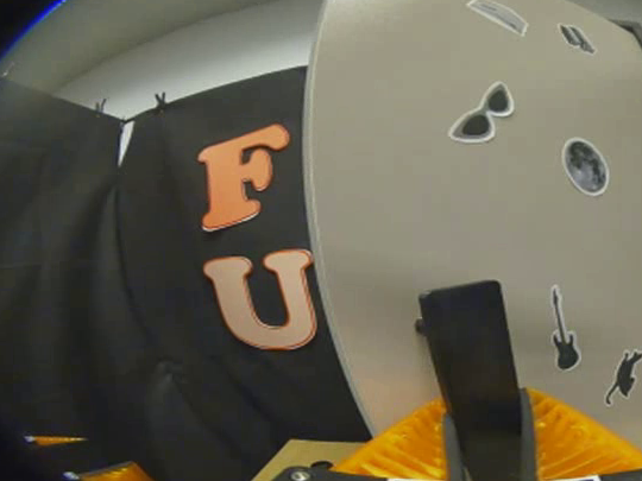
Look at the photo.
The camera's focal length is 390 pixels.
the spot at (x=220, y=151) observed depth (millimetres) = 1108
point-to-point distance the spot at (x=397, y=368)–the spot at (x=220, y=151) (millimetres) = 1089
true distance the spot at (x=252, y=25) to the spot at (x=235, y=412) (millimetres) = 1825
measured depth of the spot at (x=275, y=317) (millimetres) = 1010
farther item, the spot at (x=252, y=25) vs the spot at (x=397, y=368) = spot at (x=252, y=25)
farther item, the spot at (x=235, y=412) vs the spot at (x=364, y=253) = spot at (x=235, y=412)
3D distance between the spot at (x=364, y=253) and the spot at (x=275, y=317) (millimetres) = 905
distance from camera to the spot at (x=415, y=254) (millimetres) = 152
